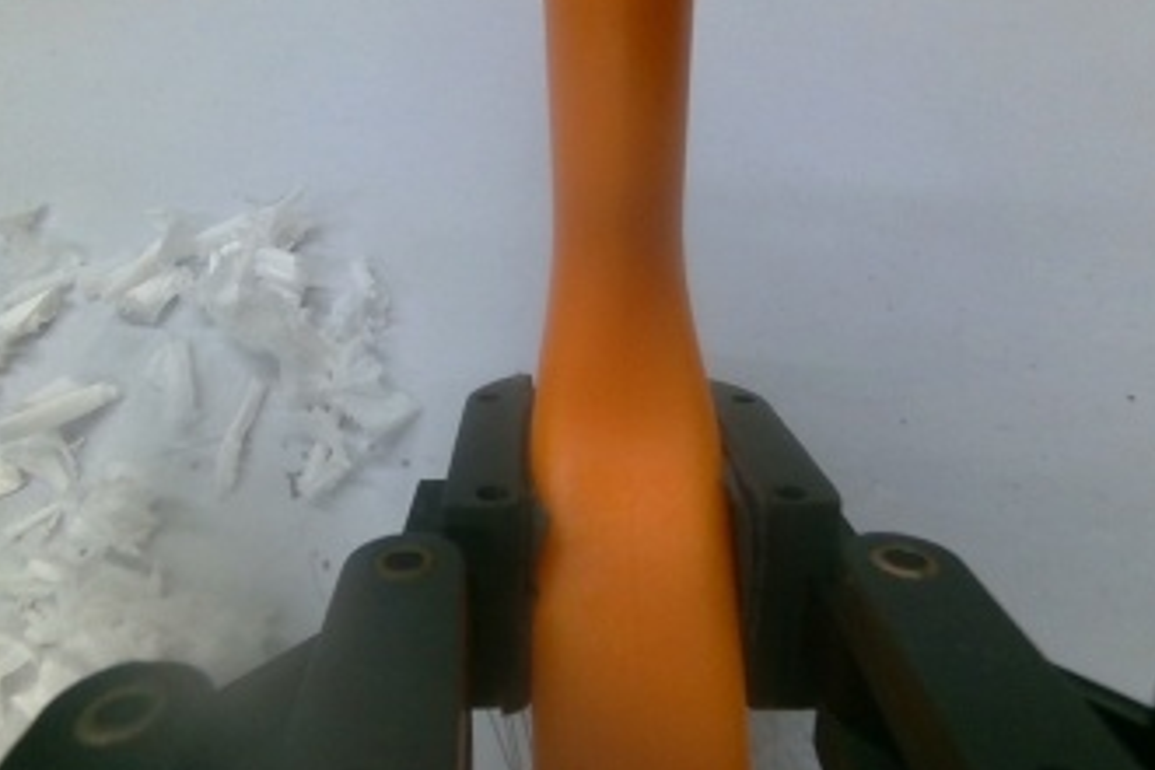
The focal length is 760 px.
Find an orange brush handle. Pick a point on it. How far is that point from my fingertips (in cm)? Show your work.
Where the fingertips would meet: at (604, 438), depth ≈ 11.2 cm
Orange brush handle: at (635, 680), depth ≈ 7.1 cm
Forward = object depth - fingertip depth = 7.1 - 11.2 = -4.1 cm
Right of the fingertips ≈ 0.0 cm
Down from the fingertips ≈ 2.0 cm
Distance = sqrt(forward^2 + right^2 + down^2) = sqrt((-4.1)^2 + 0.0^2 + 2.0^2) = 4.6 cm
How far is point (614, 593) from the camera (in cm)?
7.5
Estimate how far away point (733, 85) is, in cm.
23.2
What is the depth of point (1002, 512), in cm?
15.8
